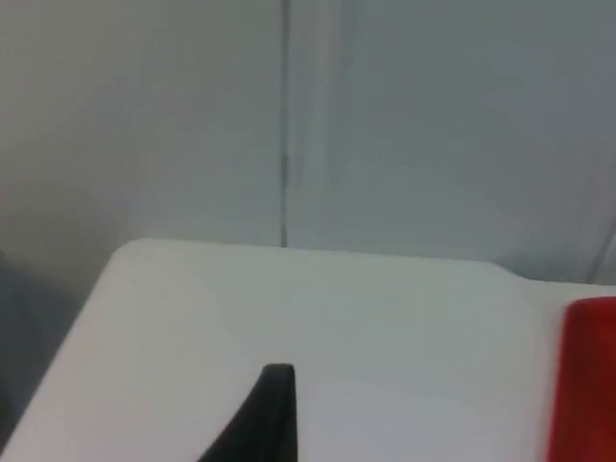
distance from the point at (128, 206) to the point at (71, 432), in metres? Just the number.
0.284

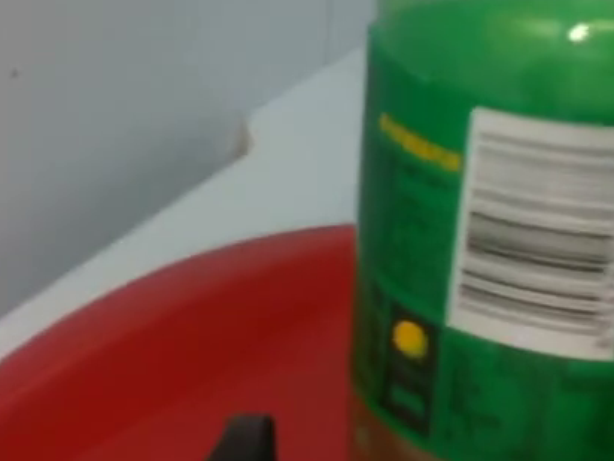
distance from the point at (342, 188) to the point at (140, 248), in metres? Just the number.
0.108

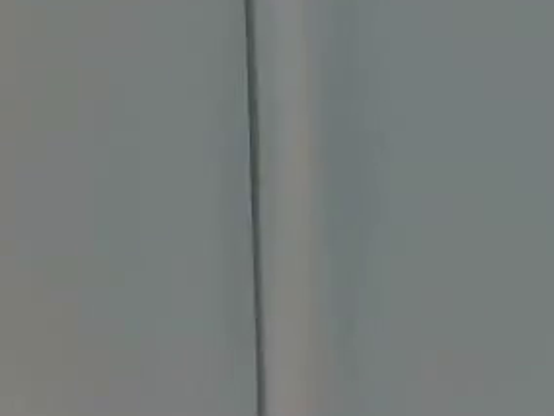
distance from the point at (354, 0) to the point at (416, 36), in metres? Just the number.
0.023

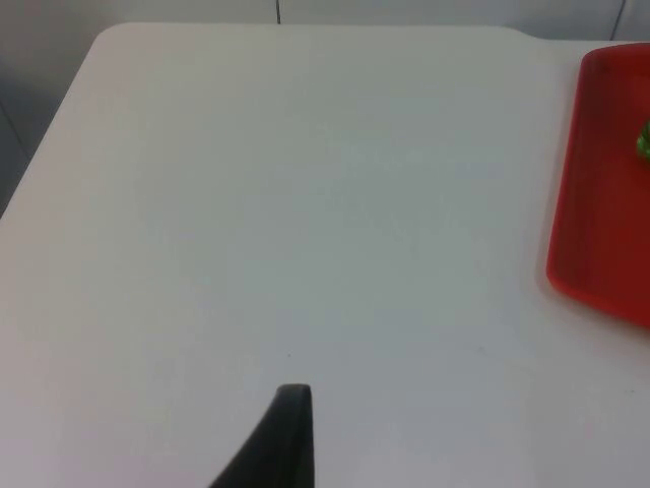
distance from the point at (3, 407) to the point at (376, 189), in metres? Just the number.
0.335

